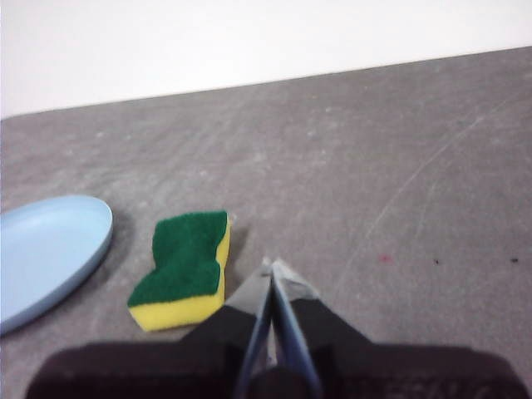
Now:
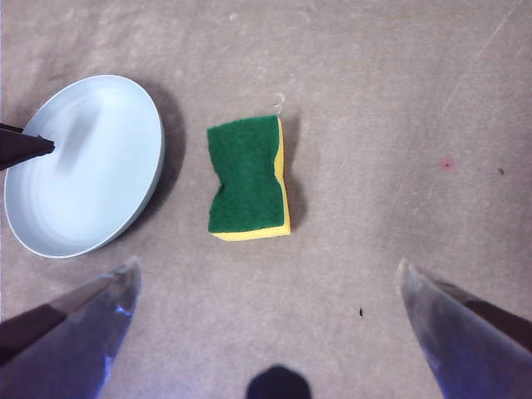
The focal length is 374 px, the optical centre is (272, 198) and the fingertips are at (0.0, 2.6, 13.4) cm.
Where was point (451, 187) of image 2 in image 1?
[391, 275]
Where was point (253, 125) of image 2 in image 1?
[202, 217]
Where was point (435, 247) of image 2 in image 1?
[381, 327]
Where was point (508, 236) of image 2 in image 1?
[455, 313]
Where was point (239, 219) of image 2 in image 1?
[168, 286]
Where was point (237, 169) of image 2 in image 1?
[177, 248]
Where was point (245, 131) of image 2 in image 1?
[194, 220]
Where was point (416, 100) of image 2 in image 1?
[352, 216]
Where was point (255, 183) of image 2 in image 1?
[193, 257]
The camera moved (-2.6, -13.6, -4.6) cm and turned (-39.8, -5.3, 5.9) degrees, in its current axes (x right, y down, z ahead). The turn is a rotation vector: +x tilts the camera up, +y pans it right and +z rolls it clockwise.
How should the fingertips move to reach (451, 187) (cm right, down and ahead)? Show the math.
Match in image 1: (391, 275)
Lens distortion: small
Without the rotation = (391, 275) rotated by (39.8, 5.3, -5.9) degrees = (443, -23)
Parallax in y = -23 - 187 = -210 px
Pixels from centre = -23 - 198 = -221 px
Depth = (focal length * move down - pixels from centre * move ahead) / parallax = (374 * (-13.6) - (-221) * (-4.6)) / (-210) = (-5086.4 - 1016.6) / (-210) = -6103 / (-210) = 29.1 cm
Right of the camera = (x - centre x) * depth / focal length = (451 - 272) * 29.1 / 374 = 13.9 cm
Down from the camera = (y - centre y) * depth / focal length = (187 - 198) * 29.1 / 374 = -0.9 cm
Offset = (right, down, depth) - fingertips = (13.9, -0.9, 29.1) - (0.0, 2.6, 13.4) = (13.9, -3.5, 15.7) cm
Would closing now pinch that exact spot? no
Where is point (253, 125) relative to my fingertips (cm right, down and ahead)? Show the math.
Match in image 1: (202, 217)
Lens distortion: small
Without the rotation = (202, 217) rotated by (39.8, 5.3, -5.9) degrees = (213, -72)
Parallax in y = -72 - 125 = -197 px
Pixels from centre = -72 - 198 = -270 px
Depth = (focal length * move down - pixels from centre * move ahead) / parallax = (374 * (-13.6) - (-270) * (-4.6)) / (-197) = (-5086.4 - 1242) / (-197) = -6328.4 / (-197) = 32.1 cm
Right of the camera = (x - centre x) * depth / focal length = (253 - 272) * 32.1 / 374 = -1.6 cm
Down from the camera = (y - centre y) * depth / focal length = (125 - 198) * 32.1 / 374 = -6.3 cm
Offset = (right, down, depth) - fingertips = (-1.6, -6.3, 32.1) - (0.0, 2.6, 13.4) = (-1.6, -8.9, 18.7) cm
Would closing now pinch that exact spot? no
